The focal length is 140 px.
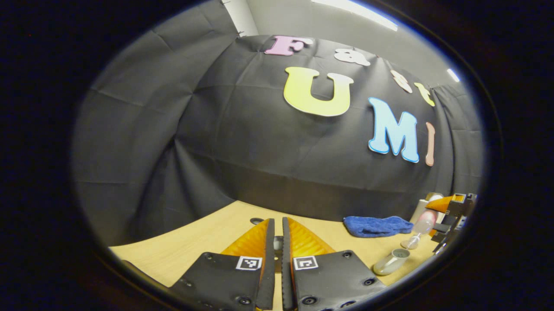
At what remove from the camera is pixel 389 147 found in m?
0.528

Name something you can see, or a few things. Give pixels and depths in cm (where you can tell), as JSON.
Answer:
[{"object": "table", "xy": [203, 242], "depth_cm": 24.0}, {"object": "blue cloth", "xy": [376, 226], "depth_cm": 42.3}, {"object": "teapot", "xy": [391, 261]}]

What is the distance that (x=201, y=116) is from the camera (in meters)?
0.590

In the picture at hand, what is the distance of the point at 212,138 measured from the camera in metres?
0.595

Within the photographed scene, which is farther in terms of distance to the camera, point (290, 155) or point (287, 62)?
point (287, 62)

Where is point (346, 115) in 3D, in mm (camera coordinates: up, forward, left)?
(239, 582, -341)

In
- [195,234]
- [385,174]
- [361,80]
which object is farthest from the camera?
[361,80]

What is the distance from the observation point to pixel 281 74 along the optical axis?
2.122 ft

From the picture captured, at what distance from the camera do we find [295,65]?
65.9cm

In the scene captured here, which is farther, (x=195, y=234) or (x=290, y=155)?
(x=290, y=155)

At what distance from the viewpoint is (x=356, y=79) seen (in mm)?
600

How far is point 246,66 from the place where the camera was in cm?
65.9

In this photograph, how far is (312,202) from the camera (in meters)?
0.584

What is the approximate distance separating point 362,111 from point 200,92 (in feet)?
2.891

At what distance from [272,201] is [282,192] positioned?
0.073 meters

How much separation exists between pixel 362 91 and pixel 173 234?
104.7cm

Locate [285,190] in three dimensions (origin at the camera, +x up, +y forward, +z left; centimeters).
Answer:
(-16.4, 60.3, -4.0)

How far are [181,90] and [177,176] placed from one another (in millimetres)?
521
